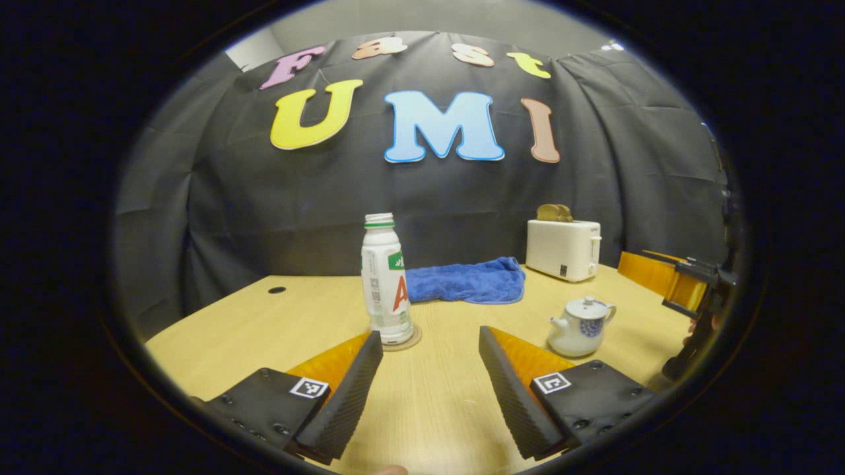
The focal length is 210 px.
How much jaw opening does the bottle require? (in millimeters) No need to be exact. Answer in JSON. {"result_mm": 56}
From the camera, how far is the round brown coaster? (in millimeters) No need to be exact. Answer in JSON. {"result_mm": 288}
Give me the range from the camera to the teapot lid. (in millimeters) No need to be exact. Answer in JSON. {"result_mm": 180}
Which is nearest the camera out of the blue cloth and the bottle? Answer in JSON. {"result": "bottle"}
